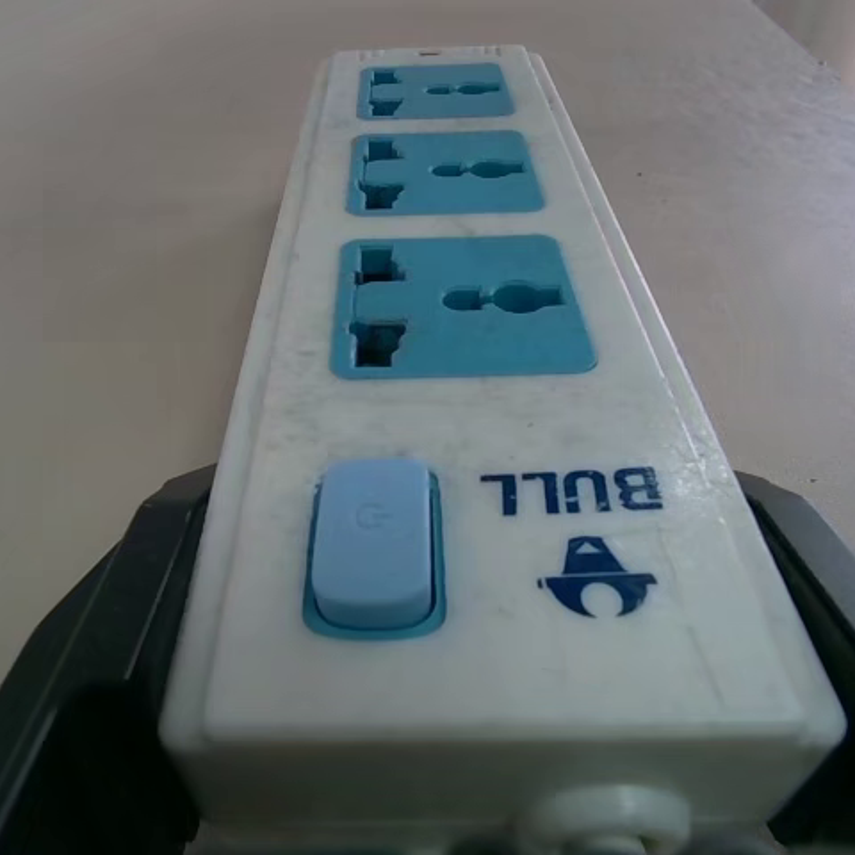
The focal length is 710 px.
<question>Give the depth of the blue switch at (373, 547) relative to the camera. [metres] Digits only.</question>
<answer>0.065</answer>
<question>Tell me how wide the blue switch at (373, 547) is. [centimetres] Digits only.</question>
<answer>1.3</answer>
